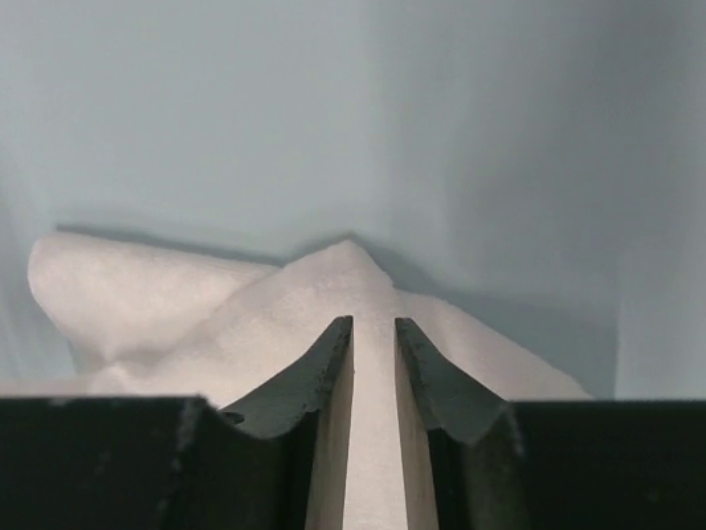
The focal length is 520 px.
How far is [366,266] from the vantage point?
199 mm

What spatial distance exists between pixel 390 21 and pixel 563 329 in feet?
0.386

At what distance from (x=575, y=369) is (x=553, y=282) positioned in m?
0.031

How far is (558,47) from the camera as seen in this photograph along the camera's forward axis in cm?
14.3

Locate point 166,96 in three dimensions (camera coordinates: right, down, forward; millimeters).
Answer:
(-90, -82, 251)

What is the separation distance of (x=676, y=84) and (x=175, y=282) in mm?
231

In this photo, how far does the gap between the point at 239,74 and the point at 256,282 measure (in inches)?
3.52

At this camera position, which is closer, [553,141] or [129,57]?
[553,141]

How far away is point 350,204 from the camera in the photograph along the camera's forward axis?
205 mm

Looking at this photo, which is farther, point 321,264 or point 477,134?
point 321,264

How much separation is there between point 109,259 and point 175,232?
0.050 metres

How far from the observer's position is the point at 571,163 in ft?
0.497

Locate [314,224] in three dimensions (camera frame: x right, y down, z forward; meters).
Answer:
(-0.016, -0.017, 0.219)

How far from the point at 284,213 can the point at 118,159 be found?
125mm

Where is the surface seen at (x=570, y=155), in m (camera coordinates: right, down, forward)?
(0.065, -0.033, 0.151)

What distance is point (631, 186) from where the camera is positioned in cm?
14.4

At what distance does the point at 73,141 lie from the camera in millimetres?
315

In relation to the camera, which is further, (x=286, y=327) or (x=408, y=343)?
(x=286, y=327)

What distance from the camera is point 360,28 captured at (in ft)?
0.584

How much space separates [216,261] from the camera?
25.6 cm

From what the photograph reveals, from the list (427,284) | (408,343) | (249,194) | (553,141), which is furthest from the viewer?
(249,194)

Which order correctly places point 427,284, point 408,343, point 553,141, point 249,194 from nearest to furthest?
1. point 408,343
2. point 553,141
3. point 427,284
4. point 249,194

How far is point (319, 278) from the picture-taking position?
8.19 inches
